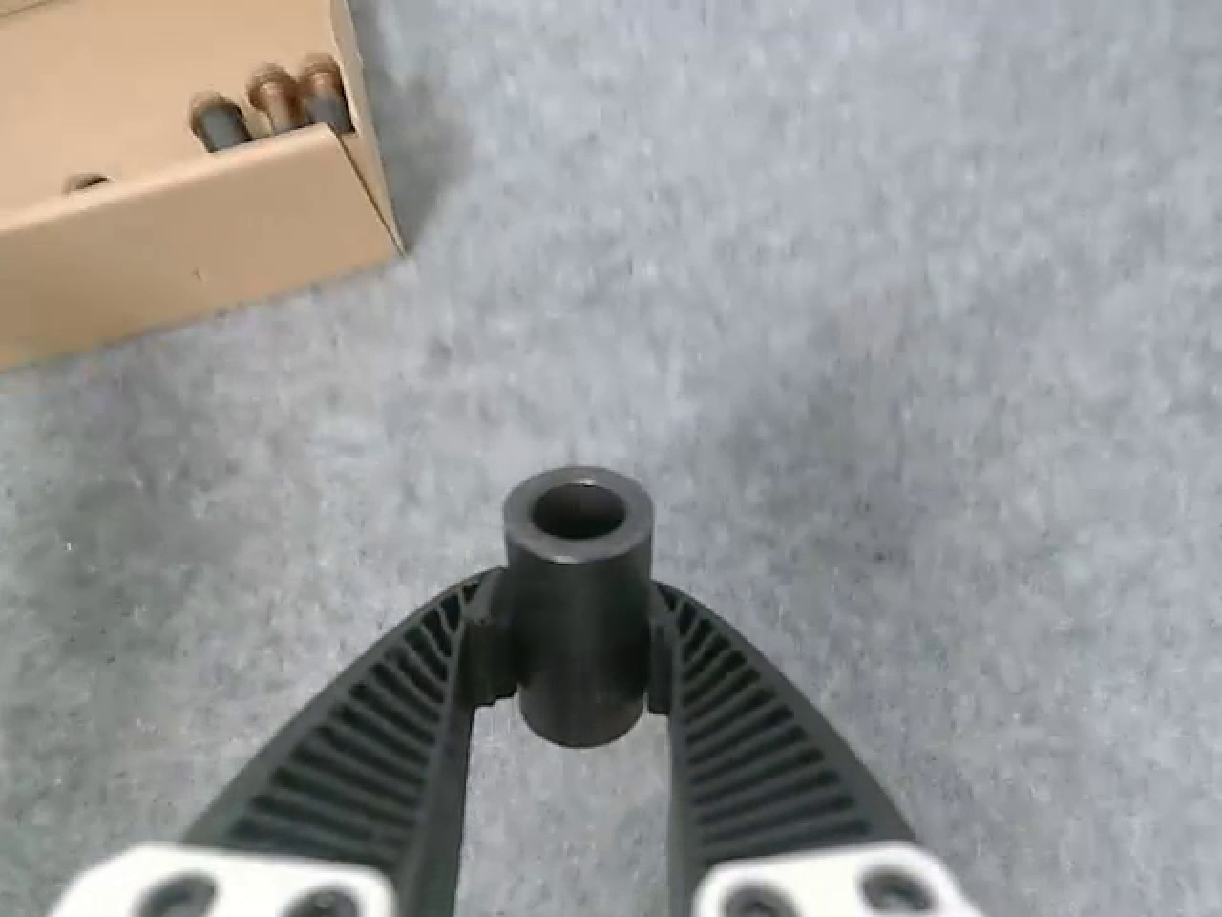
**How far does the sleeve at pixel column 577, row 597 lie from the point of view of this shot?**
11.3 centimeters

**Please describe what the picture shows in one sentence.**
A gripper with two black ribbed fingers holds a dark hollow cylindrical part above a mottled grey surface, with an open cardboard box containing several small parts in the upper left.

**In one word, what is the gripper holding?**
Cylinder

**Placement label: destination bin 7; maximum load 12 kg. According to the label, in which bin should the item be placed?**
Bin 7

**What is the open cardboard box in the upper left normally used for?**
It is normally used for storing or transporting items.

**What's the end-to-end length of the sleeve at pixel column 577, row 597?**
4.2 centimeters

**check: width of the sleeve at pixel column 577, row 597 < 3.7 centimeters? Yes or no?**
Yes

